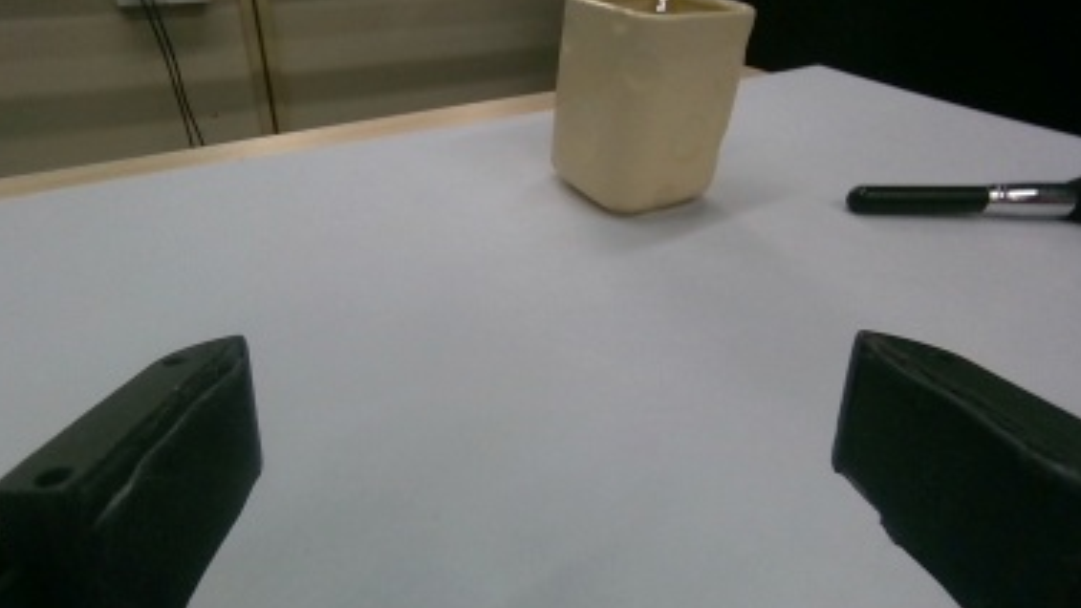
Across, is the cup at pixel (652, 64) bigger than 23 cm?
no
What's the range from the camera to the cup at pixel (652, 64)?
305 mm
